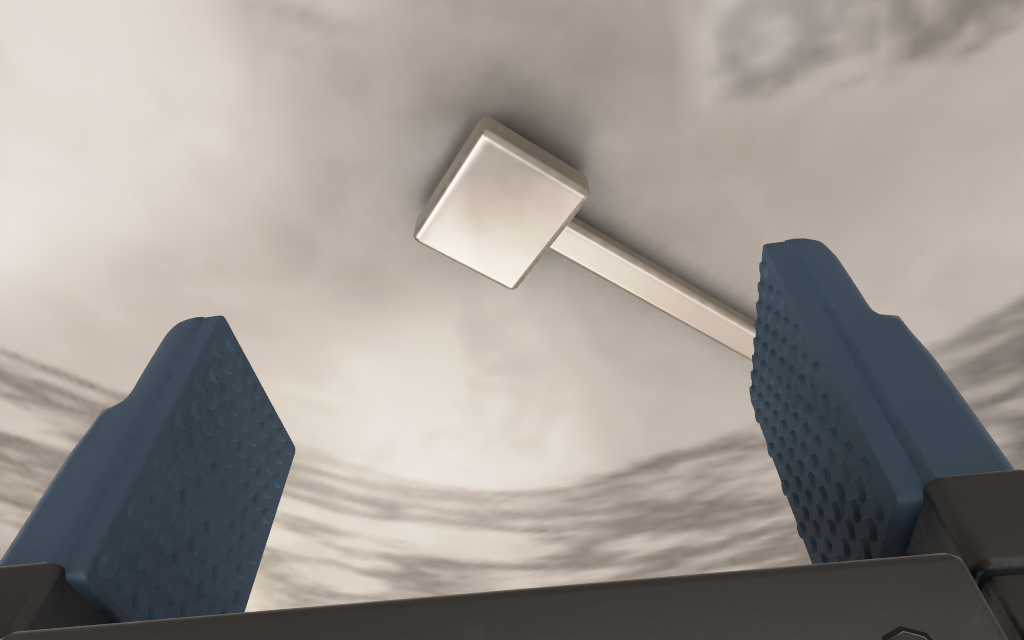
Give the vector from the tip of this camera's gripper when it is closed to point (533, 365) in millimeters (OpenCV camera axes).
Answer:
(9, 7, 77)

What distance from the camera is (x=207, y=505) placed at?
112mm

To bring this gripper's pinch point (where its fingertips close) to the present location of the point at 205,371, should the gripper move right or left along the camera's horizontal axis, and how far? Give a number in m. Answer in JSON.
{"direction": "left", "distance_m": 0.050}

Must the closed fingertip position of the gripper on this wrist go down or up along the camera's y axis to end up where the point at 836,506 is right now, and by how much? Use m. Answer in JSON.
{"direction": "down", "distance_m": 0.018}

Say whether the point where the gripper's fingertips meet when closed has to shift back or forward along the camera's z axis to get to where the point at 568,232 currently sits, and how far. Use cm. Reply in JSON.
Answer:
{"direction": "forward", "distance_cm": 4.1}

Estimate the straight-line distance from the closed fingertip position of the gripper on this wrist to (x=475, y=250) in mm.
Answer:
44

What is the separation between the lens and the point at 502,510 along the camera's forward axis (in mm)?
255

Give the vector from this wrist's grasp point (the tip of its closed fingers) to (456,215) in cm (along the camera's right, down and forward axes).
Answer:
(-1.1, -3.2, 3.0)

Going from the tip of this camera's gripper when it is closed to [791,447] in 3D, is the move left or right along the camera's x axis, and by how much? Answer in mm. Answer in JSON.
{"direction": "right", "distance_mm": 48}

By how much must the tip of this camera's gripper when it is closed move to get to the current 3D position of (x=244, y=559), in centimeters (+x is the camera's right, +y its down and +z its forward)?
(-4.5, 3.5, -1.0)

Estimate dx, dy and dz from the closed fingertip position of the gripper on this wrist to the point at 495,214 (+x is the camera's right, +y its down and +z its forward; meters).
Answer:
(-0.002, -0.032, 0.029)

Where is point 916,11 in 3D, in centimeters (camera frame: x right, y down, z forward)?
(8.5, -6.5, 14.4)

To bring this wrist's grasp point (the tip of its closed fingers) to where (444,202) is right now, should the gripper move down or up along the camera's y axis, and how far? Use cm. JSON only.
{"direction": "up", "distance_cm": 3.5}

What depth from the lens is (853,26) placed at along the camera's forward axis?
0.146m

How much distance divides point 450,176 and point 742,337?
95 mm

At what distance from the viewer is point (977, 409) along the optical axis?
220 millimetres

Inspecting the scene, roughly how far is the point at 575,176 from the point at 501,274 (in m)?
0.031

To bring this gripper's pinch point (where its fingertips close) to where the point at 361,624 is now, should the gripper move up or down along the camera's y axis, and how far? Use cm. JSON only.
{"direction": "down", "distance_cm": 2.2}

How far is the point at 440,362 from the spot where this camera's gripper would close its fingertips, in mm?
79
